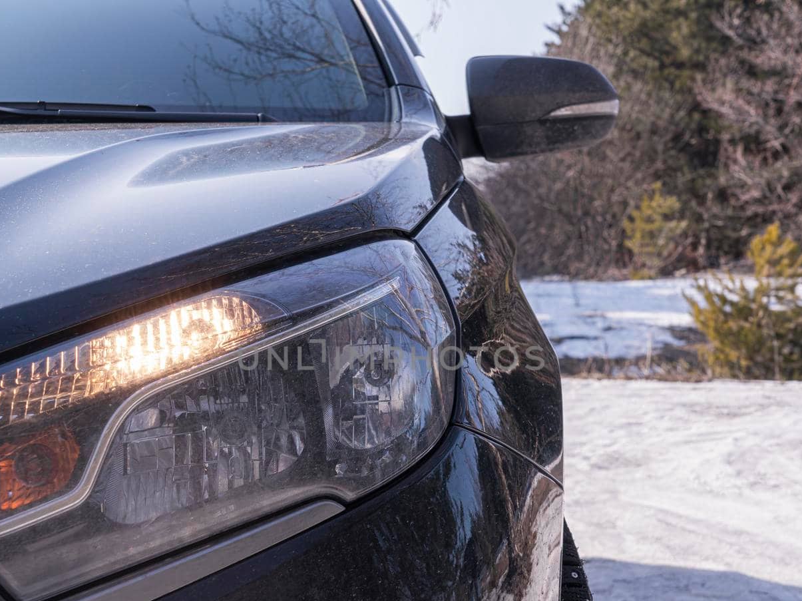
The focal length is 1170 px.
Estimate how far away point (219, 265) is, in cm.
103.4
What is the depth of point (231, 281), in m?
1.037
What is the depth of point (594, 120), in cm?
194.7
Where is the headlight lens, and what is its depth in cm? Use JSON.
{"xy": [192, 416], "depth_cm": 99.9}
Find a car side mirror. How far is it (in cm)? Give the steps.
Position in the image: (532, 108)
Endpoints: (450, 118), (615, 99)
Size in the image = √((615 - 450)² + (118 - 99)²) = 166 px
Actual size ≈ 27.0 cm
Depth = focal length × actual size / size in the image = 1170 × 27.0 / 166 = 190.3 cm
